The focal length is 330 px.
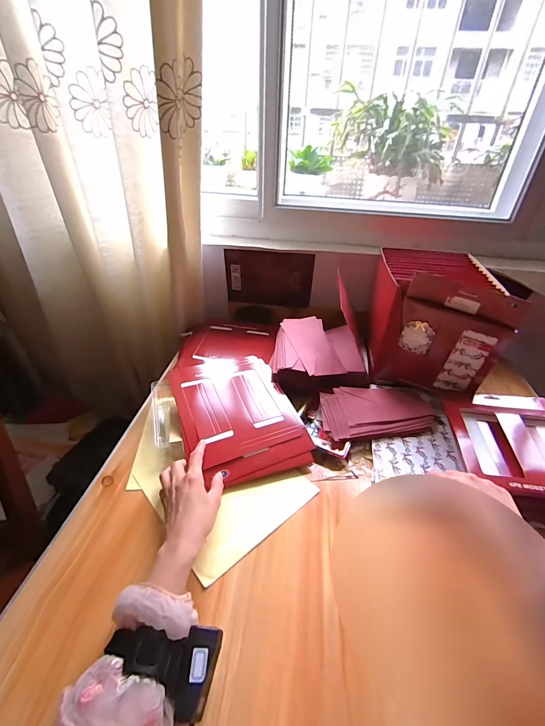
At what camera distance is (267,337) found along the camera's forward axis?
855mm

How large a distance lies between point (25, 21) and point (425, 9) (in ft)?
3.633

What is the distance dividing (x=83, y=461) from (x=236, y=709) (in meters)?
0.782

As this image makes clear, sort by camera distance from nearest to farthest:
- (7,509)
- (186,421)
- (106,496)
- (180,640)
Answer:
1. (180,640)
2. (106,496)
3. (186,421)
4. (7,509)

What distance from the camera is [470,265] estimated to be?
0.725m

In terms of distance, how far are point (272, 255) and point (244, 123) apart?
74.3 cm

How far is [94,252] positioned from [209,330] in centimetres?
33.7

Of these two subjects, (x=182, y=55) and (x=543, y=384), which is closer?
(x=182, y=55)

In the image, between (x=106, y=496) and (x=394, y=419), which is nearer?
(x=106, y=496)

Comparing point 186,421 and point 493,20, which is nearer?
point 186,421

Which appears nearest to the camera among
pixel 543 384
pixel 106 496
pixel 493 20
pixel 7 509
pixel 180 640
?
pixel 180 640

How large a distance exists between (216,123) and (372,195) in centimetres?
61.9

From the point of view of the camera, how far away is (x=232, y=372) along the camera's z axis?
0.689 metres

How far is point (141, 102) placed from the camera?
652 mm

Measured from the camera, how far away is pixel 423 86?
1.121 metres

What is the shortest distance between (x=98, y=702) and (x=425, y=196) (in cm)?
139.0

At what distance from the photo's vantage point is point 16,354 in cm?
104.0

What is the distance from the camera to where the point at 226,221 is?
895 mm

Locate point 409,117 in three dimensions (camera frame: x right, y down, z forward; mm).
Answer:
(396, -709, 961)

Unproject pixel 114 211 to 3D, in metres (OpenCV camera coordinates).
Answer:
(-0.374, -0.360, 0.788)

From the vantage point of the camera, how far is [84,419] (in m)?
1.153

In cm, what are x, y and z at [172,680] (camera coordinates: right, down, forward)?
(-9.6, 30.5, 32.0)

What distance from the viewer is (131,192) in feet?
2.335
